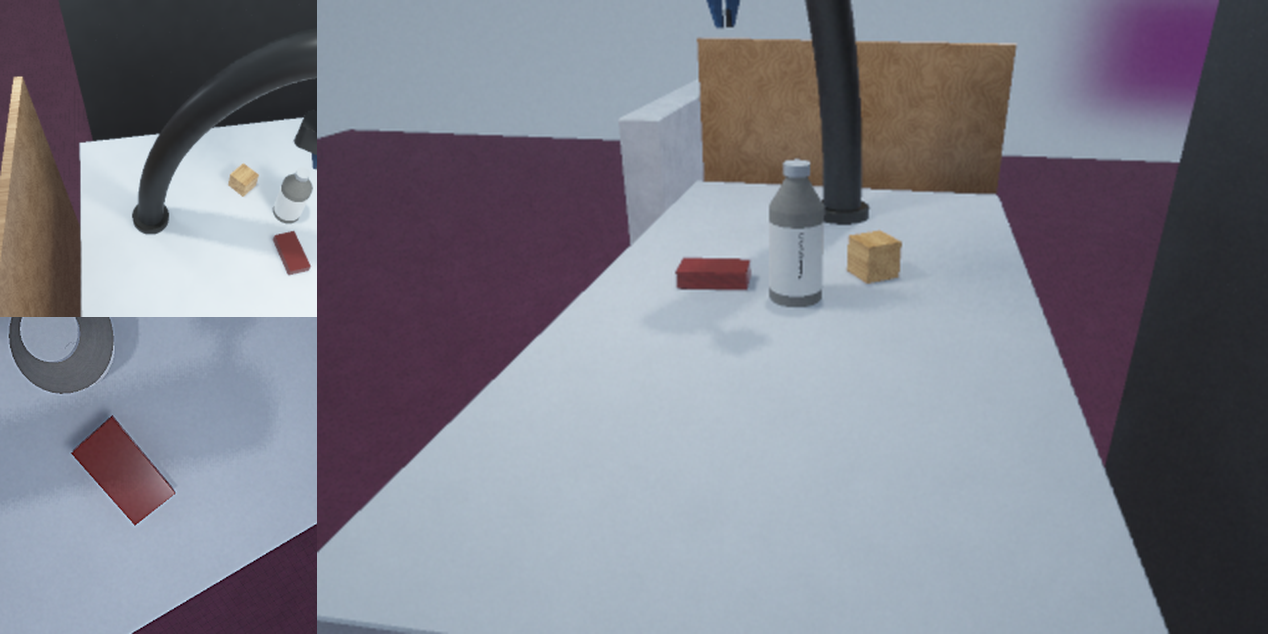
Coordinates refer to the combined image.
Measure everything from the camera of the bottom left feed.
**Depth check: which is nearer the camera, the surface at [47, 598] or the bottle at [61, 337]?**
bottle at [61, 337]

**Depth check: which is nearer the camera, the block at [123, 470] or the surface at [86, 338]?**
surface at [86, 338]

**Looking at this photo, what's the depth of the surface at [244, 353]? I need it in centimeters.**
40.5

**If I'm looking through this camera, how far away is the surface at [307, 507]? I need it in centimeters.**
44.2

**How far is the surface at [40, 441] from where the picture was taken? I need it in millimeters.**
403

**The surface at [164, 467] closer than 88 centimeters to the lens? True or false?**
True

